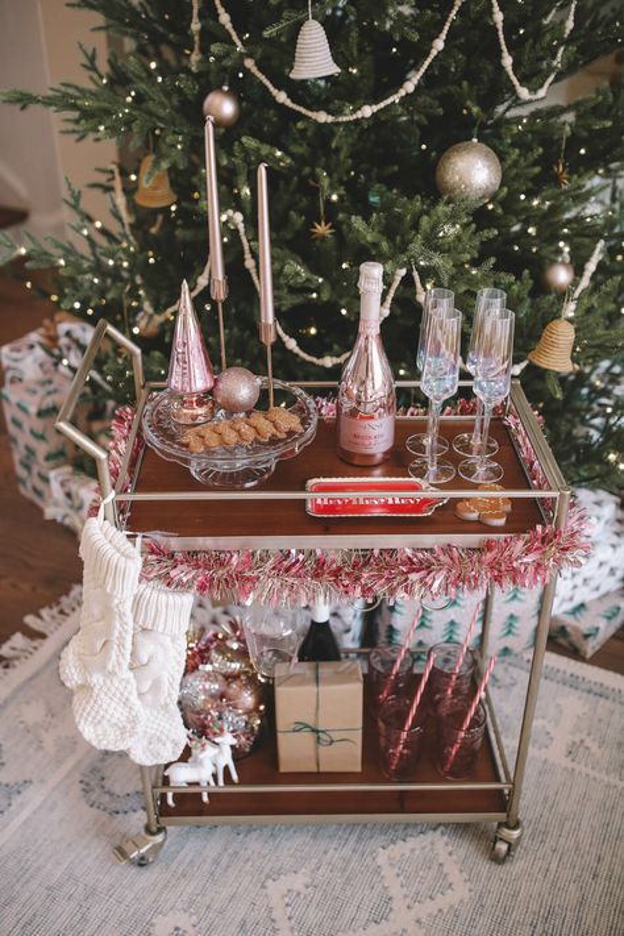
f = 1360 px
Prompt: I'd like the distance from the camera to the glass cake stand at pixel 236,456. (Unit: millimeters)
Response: about 2008 mm

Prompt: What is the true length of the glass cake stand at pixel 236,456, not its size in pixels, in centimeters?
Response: about 25.2 cm

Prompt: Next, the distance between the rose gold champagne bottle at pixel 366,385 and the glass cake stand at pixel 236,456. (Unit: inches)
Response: about 8.8 in

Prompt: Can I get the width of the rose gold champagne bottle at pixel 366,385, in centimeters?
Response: about 7.9 cm

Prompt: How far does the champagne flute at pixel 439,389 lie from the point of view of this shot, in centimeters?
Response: about 205.2 cm

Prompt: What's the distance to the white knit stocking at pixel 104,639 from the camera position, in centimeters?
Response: about 197.8 cm

